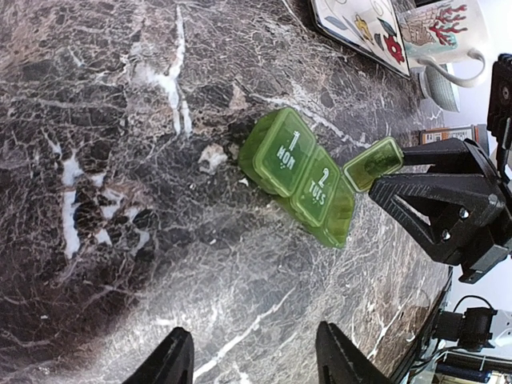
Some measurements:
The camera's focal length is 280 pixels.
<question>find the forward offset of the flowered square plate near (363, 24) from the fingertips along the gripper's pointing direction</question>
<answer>approximately 8.6 in</answer>
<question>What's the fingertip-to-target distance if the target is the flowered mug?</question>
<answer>approximately 14.8 in</answer>
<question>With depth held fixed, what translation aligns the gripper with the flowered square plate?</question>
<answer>right by 4.5 in and up by 6.0 in</answer>
